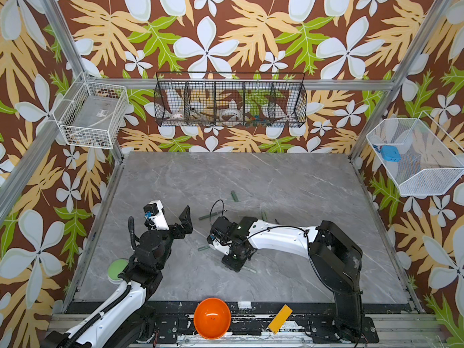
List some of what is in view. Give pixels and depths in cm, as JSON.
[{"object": "black base rail", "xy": [173, 322], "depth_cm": 76.5}, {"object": "black wire basket", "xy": [187, 100], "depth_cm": 98.5}, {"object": "orange bowl", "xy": [212, 317], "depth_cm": 77.2}, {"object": "yellow block", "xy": [284, 315], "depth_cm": 77.4}, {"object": "blue object in basket", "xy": [390, 152], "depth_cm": 87.2}]
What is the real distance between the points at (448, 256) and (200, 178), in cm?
91.3
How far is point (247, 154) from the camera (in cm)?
125.1
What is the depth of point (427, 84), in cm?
81.5
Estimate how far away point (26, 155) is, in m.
0.662
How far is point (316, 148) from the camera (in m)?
1.240
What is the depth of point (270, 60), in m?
0.892
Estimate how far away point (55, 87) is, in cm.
80.4
